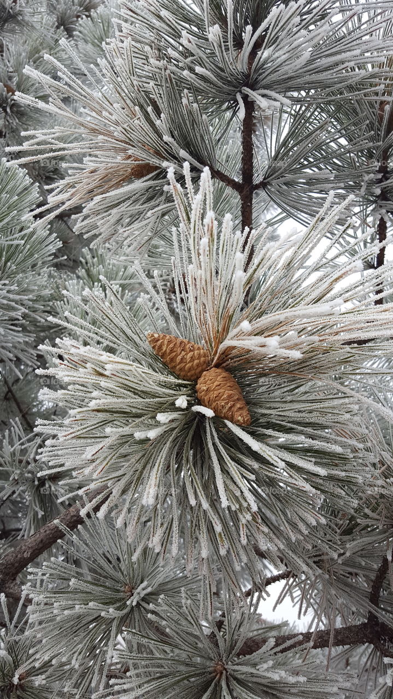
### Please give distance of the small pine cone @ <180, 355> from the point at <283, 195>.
248 millimeters.

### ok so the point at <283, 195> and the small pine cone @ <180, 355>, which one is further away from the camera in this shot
The point at <283, 195>.

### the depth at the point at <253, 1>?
736 millimeters.

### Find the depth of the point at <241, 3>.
736 millimeters.

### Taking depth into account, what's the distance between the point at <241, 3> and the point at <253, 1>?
11 millimeters.

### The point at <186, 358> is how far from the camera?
630 millimeters.

